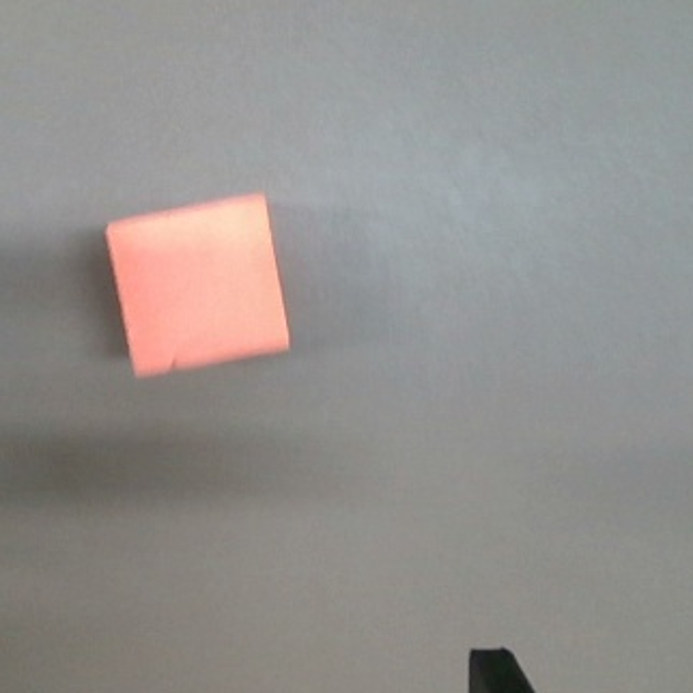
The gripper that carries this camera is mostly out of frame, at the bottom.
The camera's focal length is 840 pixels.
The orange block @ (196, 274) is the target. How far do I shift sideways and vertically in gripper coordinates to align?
left by 0.8 in; up by 3.0 in
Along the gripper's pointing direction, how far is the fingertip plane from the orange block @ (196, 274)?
roughly 6.8 in
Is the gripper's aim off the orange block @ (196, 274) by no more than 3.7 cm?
no
